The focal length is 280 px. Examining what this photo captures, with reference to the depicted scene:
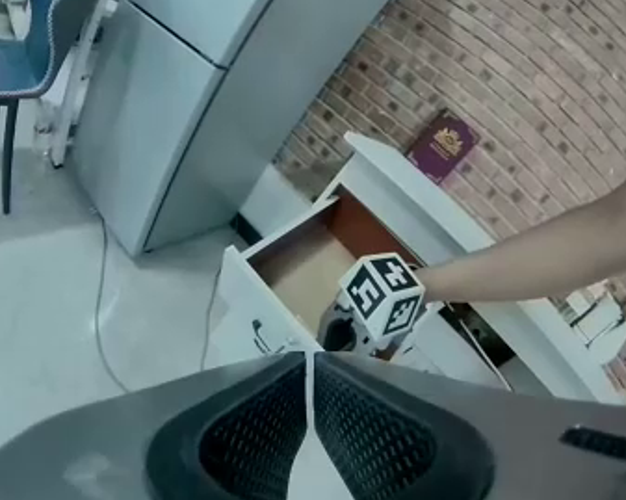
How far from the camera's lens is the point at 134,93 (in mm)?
601

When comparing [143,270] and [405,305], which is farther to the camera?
[143,270]

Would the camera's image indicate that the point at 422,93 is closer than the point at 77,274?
No

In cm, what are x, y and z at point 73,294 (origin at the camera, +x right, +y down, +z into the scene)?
(-65.9, 14.0, 63.9)

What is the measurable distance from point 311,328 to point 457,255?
0.287m

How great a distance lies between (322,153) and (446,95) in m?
0.510

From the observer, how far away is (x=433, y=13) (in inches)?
29.64

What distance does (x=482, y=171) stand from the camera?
872 mm

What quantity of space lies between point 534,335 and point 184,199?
93.1cm

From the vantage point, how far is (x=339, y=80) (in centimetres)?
95.7

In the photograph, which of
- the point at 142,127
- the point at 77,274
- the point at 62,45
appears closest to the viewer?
the point at 62,45

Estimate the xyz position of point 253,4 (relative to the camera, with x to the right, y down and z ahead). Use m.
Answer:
(-0.115, -0.479, 0.426)

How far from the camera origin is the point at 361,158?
48.4 centimetres

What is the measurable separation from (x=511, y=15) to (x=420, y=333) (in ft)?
3.934

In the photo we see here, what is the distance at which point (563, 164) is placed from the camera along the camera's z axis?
0.750 meters

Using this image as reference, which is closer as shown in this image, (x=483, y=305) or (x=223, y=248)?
(x=483, y=305)

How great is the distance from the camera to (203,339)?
0.834 metres

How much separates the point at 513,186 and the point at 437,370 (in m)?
0.752

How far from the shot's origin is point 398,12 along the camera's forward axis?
793 mm

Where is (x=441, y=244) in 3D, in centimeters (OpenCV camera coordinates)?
(21.7, -0.7, 45.9)

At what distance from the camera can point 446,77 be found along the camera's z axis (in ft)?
2.677

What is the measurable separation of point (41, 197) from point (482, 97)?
5.036ft

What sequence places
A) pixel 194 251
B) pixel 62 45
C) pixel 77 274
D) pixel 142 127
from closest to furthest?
pixel 62 45 → pixel 142 127 → pixel 77 274 → pixel 194 251
